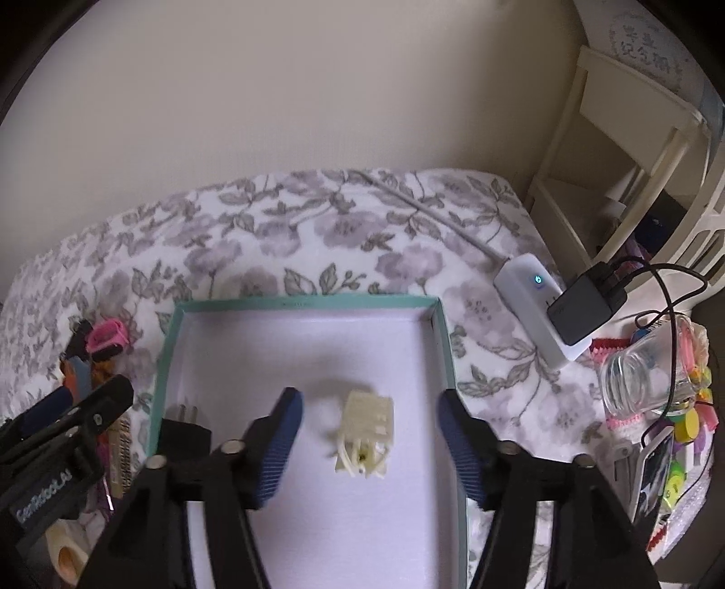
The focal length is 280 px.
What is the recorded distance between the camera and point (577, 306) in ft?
0.57

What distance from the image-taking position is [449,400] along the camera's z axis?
9.9cm

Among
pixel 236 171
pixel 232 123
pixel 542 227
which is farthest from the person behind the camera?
pixel 542 227

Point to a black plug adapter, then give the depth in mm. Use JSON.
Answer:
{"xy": [186, 437], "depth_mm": 157}

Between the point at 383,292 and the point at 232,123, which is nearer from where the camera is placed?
the point at 383,292

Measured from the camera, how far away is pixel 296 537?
0.492ft

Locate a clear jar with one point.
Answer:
(649, 375)

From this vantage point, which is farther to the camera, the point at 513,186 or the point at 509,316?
the point at 513,186

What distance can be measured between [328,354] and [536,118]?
0.45 meters

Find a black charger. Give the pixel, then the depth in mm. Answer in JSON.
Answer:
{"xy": [587, 303], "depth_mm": 164}

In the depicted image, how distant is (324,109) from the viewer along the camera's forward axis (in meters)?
0.28

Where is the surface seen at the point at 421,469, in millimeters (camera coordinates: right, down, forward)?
(39, 109, 179)

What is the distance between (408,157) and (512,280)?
0.25 metres

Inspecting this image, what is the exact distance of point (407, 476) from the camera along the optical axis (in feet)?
0.58

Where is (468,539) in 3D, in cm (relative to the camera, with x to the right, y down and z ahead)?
(6.6, 14.3, 13.0)

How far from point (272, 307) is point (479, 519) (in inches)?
9.35

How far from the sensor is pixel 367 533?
6.09 inches

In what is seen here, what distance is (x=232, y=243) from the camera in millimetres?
277

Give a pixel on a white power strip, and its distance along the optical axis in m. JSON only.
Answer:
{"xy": [532, 303], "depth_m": 0.223}

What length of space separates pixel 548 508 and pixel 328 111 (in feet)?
1.63

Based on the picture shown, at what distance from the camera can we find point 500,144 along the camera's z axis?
1.105 ft
